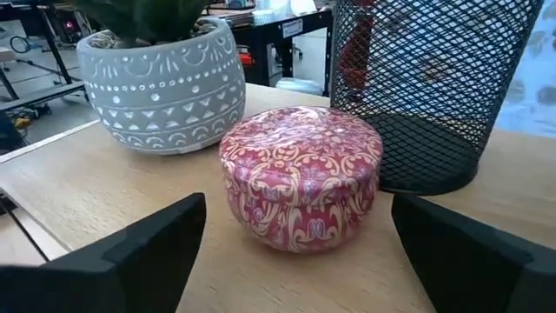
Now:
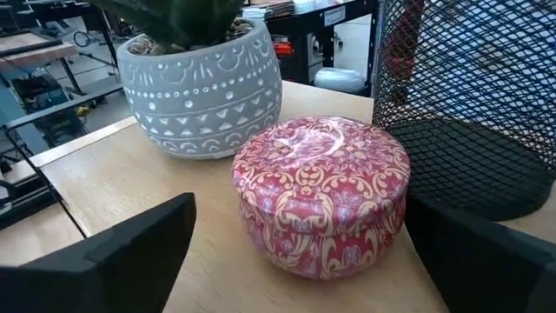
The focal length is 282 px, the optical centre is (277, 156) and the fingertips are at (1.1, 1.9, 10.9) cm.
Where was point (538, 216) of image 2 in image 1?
[474, 190]
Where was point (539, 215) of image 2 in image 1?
[474, 189]
